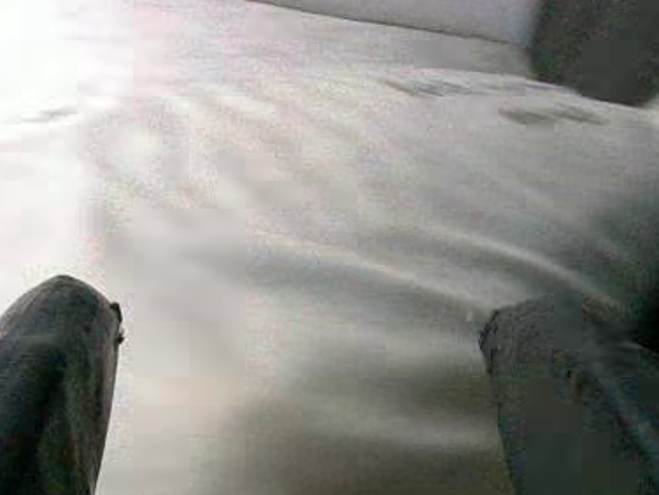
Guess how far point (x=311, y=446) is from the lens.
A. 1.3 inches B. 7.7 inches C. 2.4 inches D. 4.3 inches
B. 7.7 inches
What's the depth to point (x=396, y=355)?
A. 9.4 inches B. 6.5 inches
A. 9.4 inches
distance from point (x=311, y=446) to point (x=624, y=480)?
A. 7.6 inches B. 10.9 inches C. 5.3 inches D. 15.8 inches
C. 5.3 inches
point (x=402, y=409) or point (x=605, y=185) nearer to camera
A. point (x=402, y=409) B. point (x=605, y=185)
A. point (x=402, y=409)
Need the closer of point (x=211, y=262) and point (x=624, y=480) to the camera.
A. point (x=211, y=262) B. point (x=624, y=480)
B. point (x=624, y=480)
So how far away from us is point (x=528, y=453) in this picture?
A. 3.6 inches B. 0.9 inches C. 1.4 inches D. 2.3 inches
A. 3.6 inches
